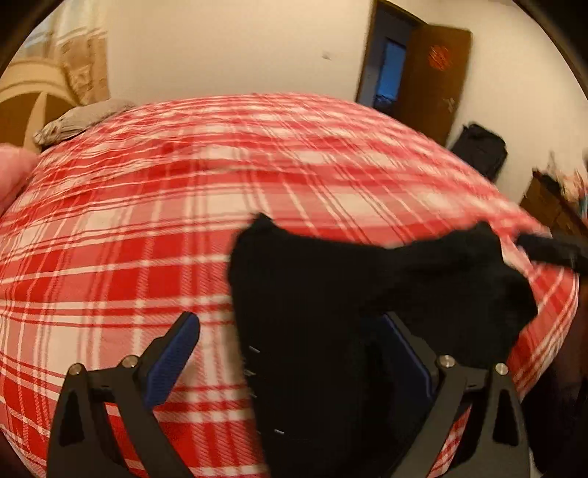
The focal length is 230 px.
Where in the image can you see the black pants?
(331,313)

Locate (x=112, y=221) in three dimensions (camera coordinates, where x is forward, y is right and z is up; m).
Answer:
(0.198, -0.199, 0.033)

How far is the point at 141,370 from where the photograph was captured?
0.062 m

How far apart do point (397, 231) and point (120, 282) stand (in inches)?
11.48

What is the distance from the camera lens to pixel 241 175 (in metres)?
0.289

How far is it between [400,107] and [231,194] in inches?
126.01

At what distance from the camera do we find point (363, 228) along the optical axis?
0.243 metres

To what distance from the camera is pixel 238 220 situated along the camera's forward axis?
219 millimetres

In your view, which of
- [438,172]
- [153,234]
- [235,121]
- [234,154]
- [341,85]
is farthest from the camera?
[341,85]

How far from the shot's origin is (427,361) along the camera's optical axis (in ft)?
0.222

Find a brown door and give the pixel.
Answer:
[434, 81]

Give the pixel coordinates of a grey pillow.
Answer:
(81, 121)

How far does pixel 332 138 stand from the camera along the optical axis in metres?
0.476

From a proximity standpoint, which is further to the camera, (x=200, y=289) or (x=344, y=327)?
(x=200, y=289)

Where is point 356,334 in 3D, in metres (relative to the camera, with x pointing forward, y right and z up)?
(0.121, 0.041, -0.049)

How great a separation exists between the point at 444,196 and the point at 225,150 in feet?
1.306

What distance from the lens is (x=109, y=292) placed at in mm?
140

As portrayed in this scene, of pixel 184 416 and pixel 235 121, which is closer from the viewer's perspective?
pixel 184 416

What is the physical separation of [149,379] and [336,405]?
0.088m

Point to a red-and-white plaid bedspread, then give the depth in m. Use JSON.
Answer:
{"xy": [147, 221], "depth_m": 0.205}

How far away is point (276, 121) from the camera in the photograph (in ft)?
1.821
